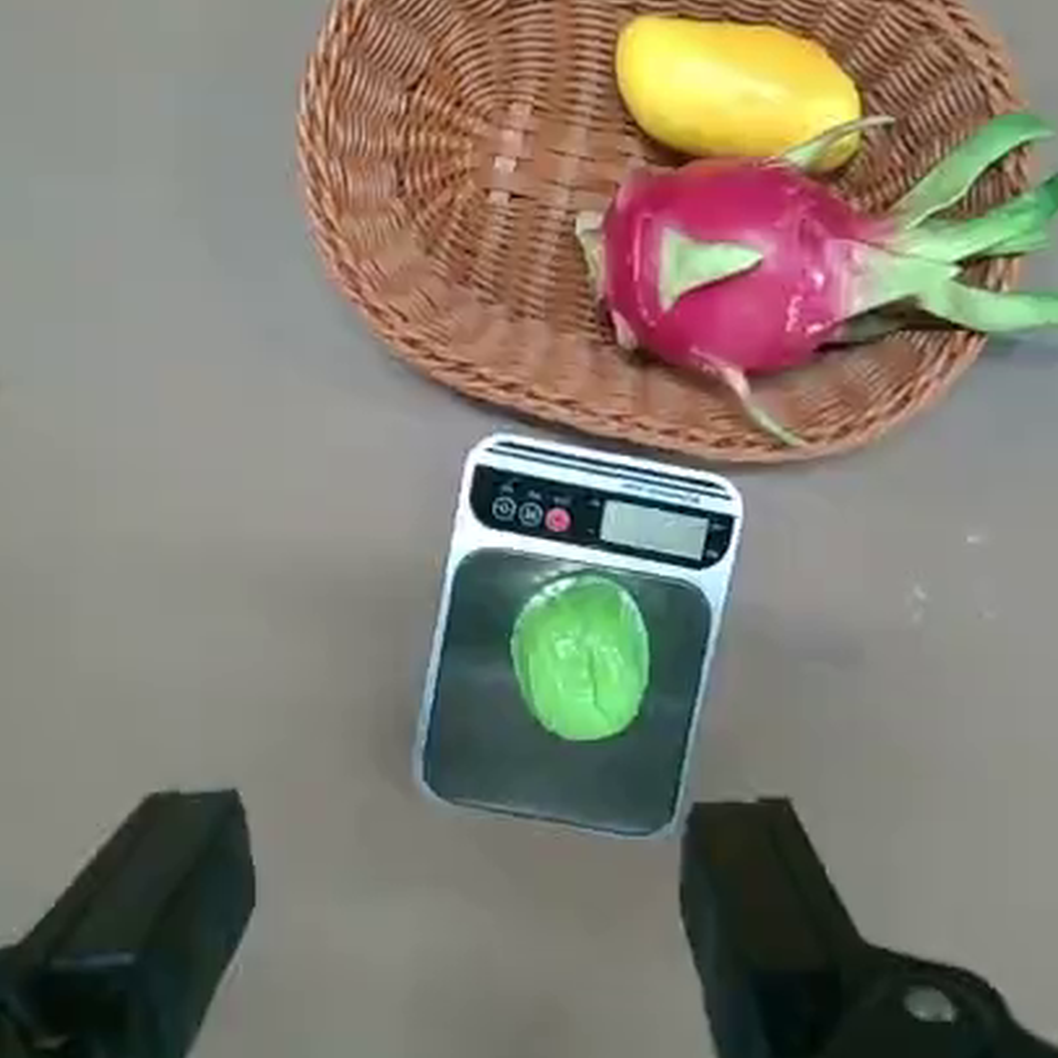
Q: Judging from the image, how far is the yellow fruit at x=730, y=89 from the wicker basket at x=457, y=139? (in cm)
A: 14cm
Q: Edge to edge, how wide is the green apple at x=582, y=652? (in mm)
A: 64mm
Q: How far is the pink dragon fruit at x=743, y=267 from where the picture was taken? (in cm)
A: 40cm
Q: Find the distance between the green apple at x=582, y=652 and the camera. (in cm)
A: 46cm
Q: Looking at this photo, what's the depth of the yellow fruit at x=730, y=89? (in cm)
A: 46cm
